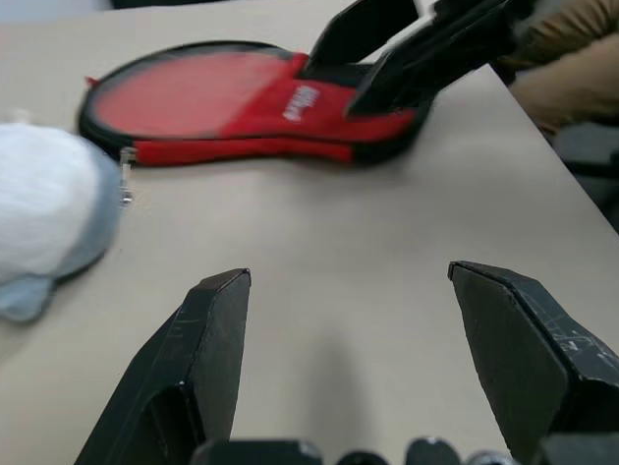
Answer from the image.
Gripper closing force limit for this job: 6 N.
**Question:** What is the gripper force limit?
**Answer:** The gripper closing force limit is 6 N.

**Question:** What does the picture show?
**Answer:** A robot's wrist view of a pale table with a red and black zippered case, a white and grey-blue plush-looking object, and a second black gripper reaching over the case.

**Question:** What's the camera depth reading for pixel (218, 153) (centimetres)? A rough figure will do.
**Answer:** 23 cm

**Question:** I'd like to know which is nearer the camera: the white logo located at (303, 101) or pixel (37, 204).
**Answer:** Pixel (37, 204)

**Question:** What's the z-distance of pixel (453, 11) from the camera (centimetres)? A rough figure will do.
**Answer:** 16 cm

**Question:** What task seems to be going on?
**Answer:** Handling a red and black zippered case

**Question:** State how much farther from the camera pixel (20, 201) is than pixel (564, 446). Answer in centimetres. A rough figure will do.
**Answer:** 10 cm

